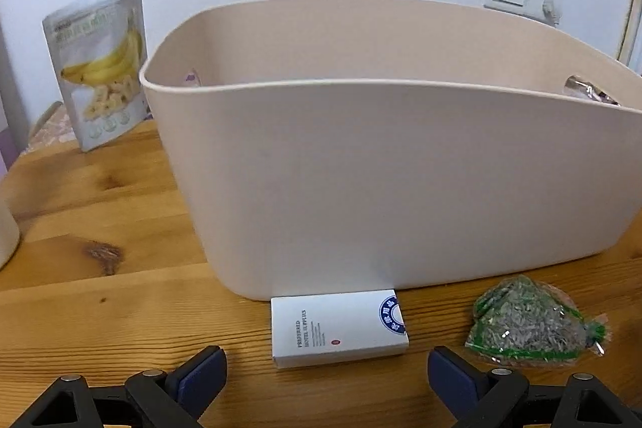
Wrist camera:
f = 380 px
Prompt: Let me know the depth of the small white box.
Response: 16.6 centimeters.

Prompt: how long is the small white box
Response: 6.0 centimeters.

Prompt: How wide is the small white box, so I know how far to open the claw?
Response: 3.2 centimeters.

Prompt: What's the z-distance of the banana-chip pouch from the camera?
Response: 27.2 centimeters.

Prompt: If I drew a straight line from the small white box at x=337, y=329 to the round wooden table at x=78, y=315, how long would it be?
Response: 15.3 centimeters.

Prompt: How far do you reckon the beige plastic tub at x=405, y=174 is from the banana-chip pouch at x=100, y=63?
Response: 32.5 centimeters.

Prompt: Between the beige plastic tub and the round wooden table, which is nearer the lens?
Response: The beige plastic tub.

